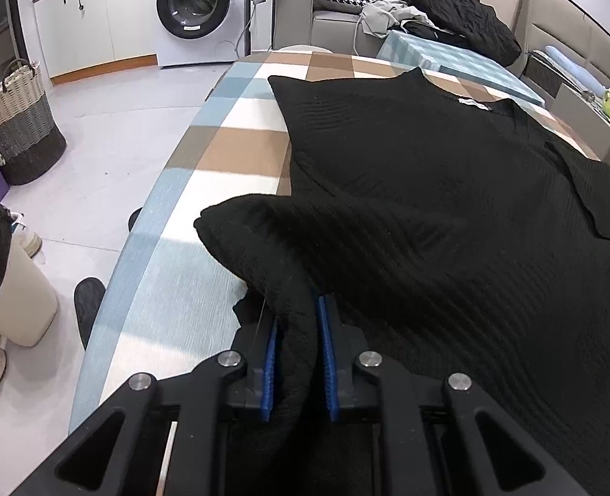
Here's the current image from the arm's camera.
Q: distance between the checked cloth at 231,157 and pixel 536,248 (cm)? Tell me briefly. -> The 3D distance between the checked cloth at 231,157 and pixel 536,248 comes to 28.7 centimetres.
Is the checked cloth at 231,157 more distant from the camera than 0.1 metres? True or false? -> true
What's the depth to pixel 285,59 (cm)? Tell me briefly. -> Pixel 285,59 has a depth from the camera of 40.6 centimetres.
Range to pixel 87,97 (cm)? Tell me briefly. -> The depth of pixel 87,97 is 152.4 centimetres.
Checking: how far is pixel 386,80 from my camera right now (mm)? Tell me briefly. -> From where the picture was taken, pixel 386,80 is about 361 millimetres away.
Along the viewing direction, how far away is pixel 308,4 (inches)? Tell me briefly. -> Pixel 308,4 lies at roughly 47.6 inches from the camera.
